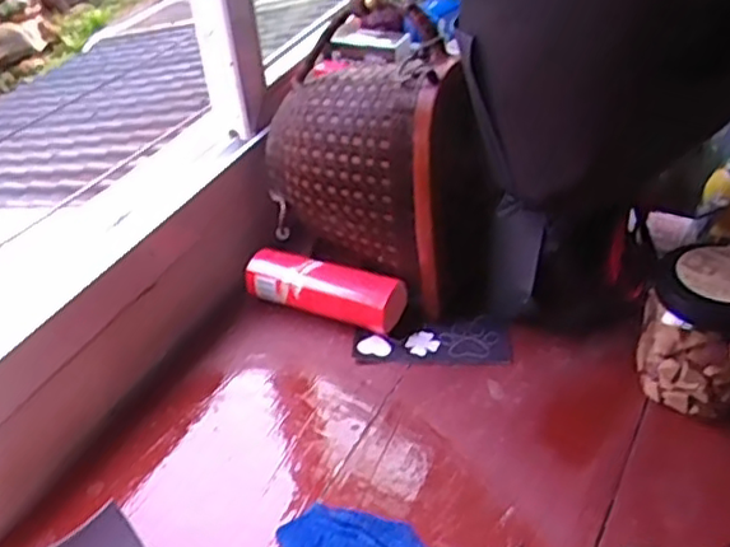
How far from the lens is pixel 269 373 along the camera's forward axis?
2.313ft

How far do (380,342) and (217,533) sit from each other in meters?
0.235

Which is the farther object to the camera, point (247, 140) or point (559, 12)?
point (247, 140)

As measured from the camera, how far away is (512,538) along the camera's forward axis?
0.564 meters

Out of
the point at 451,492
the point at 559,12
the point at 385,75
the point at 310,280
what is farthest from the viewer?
the point at 310,280

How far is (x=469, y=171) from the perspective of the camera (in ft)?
2.513

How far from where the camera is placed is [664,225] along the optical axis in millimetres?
797

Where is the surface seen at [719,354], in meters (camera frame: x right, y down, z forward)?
(0.275, 0.063, 0.609)

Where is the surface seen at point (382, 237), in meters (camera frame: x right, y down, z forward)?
(0.016, -0.033, 0.708)

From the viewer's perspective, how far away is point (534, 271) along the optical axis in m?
0.671

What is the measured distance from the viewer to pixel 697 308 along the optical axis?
588mm

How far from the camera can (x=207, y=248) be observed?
0.756m

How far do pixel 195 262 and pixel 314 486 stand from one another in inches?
10.25

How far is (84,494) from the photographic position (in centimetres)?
60.8

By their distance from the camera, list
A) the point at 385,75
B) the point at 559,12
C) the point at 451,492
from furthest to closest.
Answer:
the point at 385,75, the point at 451,492, the point at 559,12

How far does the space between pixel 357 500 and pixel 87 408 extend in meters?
0.250

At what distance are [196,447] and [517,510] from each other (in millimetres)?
266

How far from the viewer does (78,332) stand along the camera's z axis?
68.6 cm

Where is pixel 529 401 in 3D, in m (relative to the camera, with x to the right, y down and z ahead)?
(0.142, 0.111, 0.670)

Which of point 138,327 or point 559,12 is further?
point 138,327

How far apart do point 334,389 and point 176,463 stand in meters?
0.152

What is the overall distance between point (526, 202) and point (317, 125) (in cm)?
20.0
